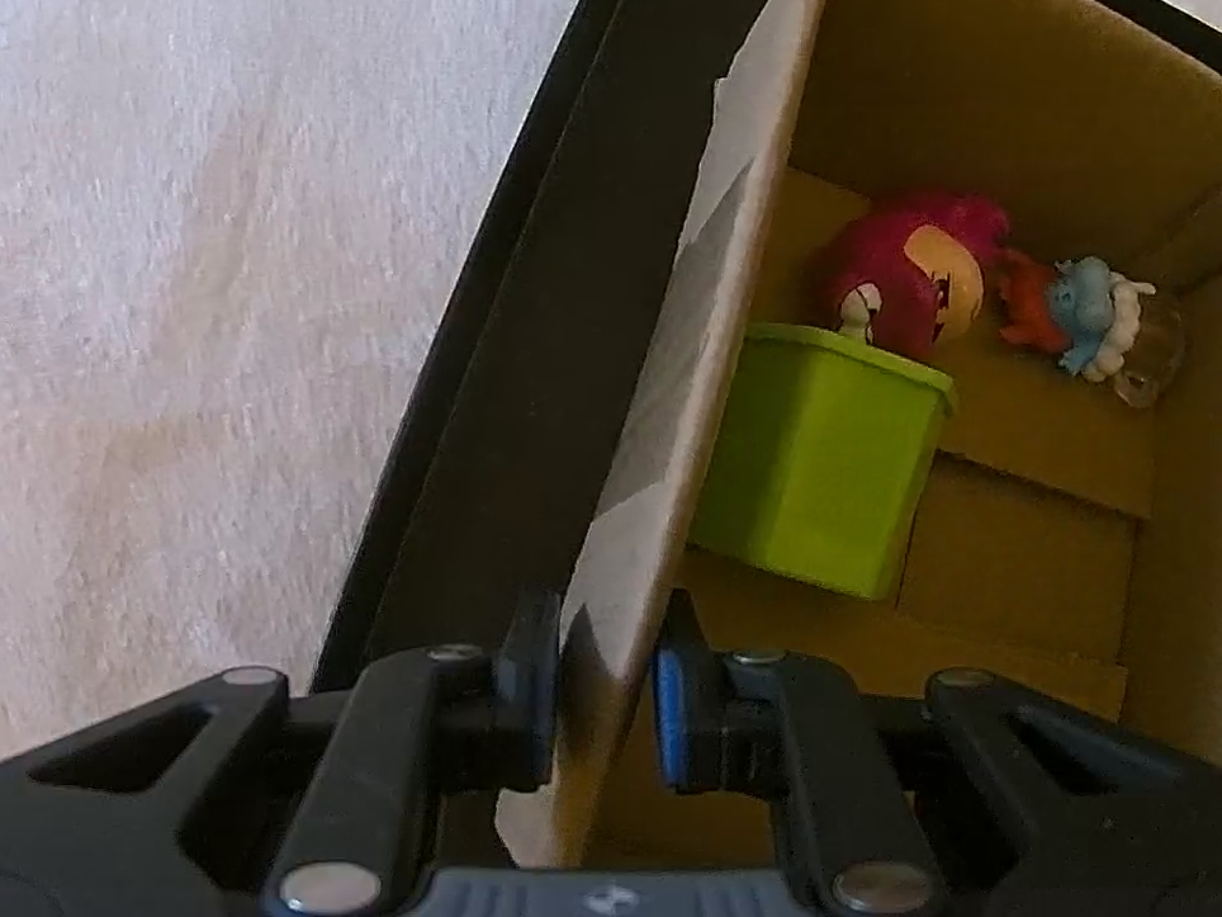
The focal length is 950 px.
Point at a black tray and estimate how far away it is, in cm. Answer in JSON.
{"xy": [497, 462], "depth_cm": 21.5}
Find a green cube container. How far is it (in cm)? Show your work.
Location: (828, 428)
Opposite edges: (788, 575), (856, 340)
Span in pixels = √((856 - 788)² + (575 - 340)²) = 245 px
Physical span ≈ 4.6 cm
Depth = focal length × physical span / span in pixels = 950 × 4.6 / 245 = 17.8 cm
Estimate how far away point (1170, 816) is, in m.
0.06
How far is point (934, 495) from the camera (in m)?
0.22
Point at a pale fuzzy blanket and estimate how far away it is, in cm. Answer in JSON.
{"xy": [89, 10], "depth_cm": 24.7}
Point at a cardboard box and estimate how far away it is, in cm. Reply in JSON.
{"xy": [1194, 548], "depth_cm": 19.8}
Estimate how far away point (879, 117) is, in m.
0.21
